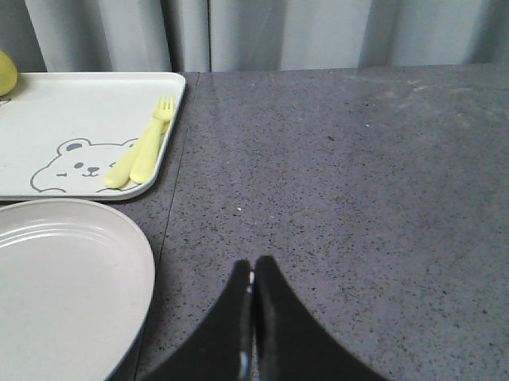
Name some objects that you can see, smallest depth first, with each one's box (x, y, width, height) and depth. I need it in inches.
1. white oval plate: [0, 198, 154, 183]; 12.1 in
2. yellow plastic utensil: [103, 118, 66, 71]; 15.4 in
3. yellow plastic utensil: [130, 96, 45, 88]; 15.8 in
4. white tray: [0, 72, 185, 129]; 18.5 in

